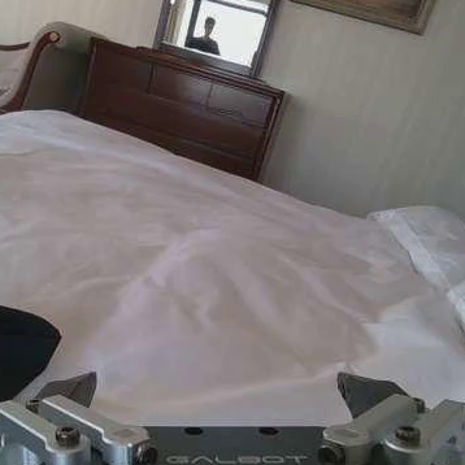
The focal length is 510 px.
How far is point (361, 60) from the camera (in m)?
3.023
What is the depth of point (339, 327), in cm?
63.0
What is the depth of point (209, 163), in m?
2.943
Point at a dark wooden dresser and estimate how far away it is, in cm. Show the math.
Pixel: (213, 116)
Opposite edges: (87, 79), (272, 135)
Size in pixels = √((272 - 87)² + (135 - 79)²) = 193 px
Real size ≈ 113.4 cm
Distance from the camera = focal length · real size / size in pixels = 510 · 113.4 / 193 = 299.7 cm
